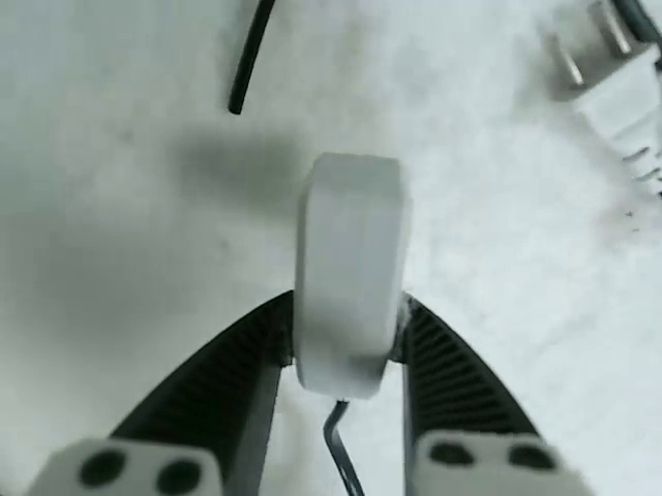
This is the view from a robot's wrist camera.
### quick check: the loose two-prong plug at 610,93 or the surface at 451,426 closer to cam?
surface at 451,426

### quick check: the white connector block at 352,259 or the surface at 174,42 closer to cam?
white connector block at 352,259

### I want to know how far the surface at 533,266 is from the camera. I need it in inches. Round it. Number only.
6

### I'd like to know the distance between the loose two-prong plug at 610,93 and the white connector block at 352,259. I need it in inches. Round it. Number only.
3

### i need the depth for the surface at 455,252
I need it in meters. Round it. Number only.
0.14

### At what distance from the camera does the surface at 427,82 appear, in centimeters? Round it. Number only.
13

